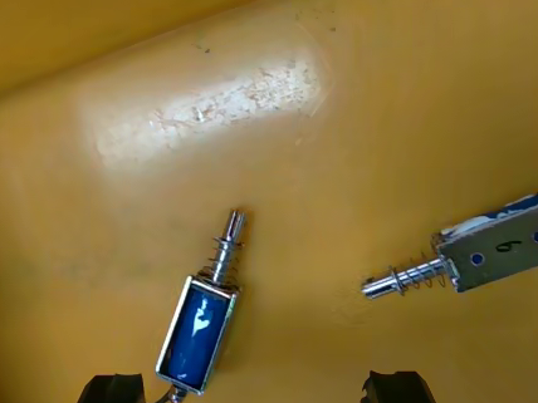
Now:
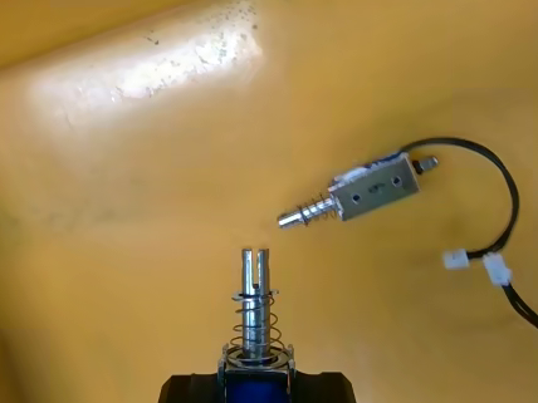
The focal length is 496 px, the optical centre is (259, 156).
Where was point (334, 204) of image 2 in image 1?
[446, 265]
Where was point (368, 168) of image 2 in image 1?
[494, 218]
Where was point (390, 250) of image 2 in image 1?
[520, 334]
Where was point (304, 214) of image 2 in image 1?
[400, 278]
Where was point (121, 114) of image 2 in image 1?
[161, 141]
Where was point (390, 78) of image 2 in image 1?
[520, 95]
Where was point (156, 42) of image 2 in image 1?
[207, 49]
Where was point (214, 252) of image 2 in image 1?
[273, 325]
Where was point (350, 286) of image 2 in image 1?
[460, 382]
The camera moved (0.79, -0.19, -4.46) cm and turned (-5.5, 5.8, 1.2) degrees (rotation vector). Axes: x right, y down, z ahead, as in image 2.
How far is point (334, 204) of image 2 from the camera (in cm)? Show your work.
Match in image 1: (446, 265)
Lens distortion: small
Corrected for the turn = (446, 265) rotated by (5.5, -5.8, -1.2) degrees = (390, 210)
Parallax in x = 390 - 334 = 56 px
Pixels from centre = 390 - 259 = 131 px
Depth = (focal length × move right - pixels from centre × move ahead) / parallax = (496 × 0.79 - 131 × (-4.46)) / 56 = (391.84 - (-584.26)) / 56 = 976.1 / 56 = 17.4 cm
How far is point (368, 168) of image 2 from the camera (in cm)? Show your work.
Match in image 1: (494, 218)
Lens distortion: small
Corrected for the turn = (494, 218) rotated by (5.5, -5.8, -1.2) degrees = (434, 164)
Parallax in x = 434 - 368 = 66 px
Pixels from centre = 434 - 259 = 175 px
Depth = (focal length × move right - pixels from centre × move ahead) / parallax = (496 × 0.79 - 175 × (-4.46)) / 66 = (391.84 - (-780.5)) / 66 = 1172.34 / 66 = 17.8 cm
